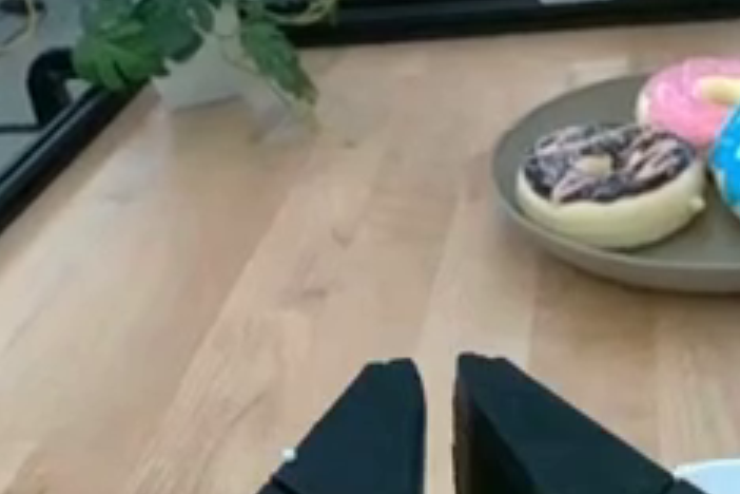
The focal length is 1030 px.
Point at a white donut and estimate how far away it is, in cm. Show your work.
Location: (608, 188)
Edge pixels: (517, 186), (703, 186)
Size in pixels = 703 - 517 = 186 px
Real size: about 8.0 cm
Depth = focal length * real size / size in pixels = 1030 * 8.0 / 186 = 44.3 cm
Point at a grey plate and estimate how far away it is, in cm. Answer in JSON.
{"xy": [713, 258], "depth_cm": 42.8}
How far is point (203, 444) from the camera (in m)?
0.39
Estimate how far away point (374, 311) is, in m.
0.45
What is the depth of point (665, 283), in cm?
41.2
